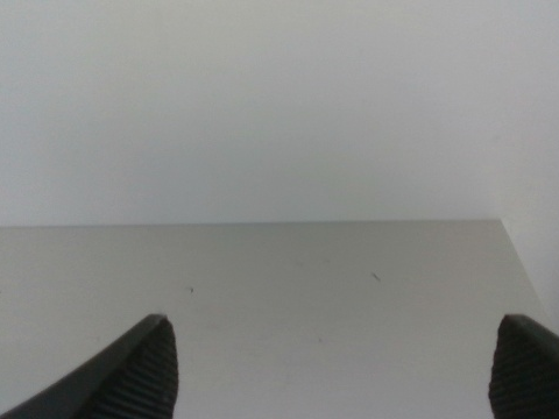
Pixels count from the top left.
1. Determine the distance from the white table at (285,279) to point (154,225). Measure in inches.
8.8 inches
2. Need depth of the white table at (285,279) from the camera. Measure in inches.
24.0 inches
3. Estimate the distance from the camera to point (333,156). Measure in inches.
25.7 inches
4. Estimate how far from the lens point (154,225) is. Measure in inches.
28.8 inches
5. Tell me the distance from the camera to point (263,48). Measure in inches.
23.4 inches
6. Please give distance of point (91,218) from point (263,48). Measure in inches.
13.3 inches
7. What's the depth to point (483,93) in inches?
23.4 inches
